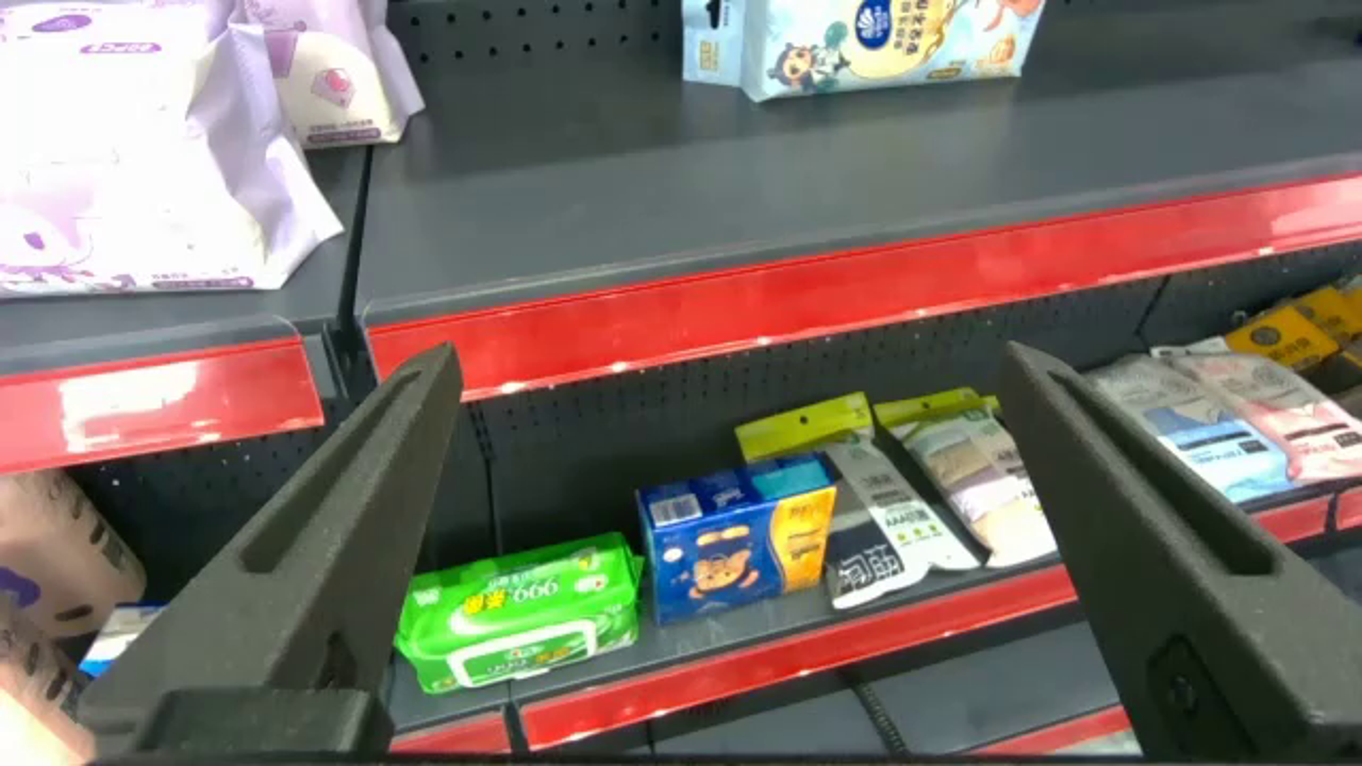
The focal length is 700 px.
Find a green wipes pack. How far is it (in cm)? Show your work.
Location: (513, 615)
Edges: (508, 557), (533, 675)
Apparent size = √((533 − 508)² + (675 − 557)²) = 121 px
Physical size ≈ 10.3 cm
Distance from the camera = focal length × physical size / apparent size = 700 × 10.3 / 121 = 59.6 cm
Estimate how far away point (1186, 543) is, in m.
0.084
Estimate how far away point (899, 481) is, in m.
0.714
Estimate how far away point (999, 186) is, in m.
0.370
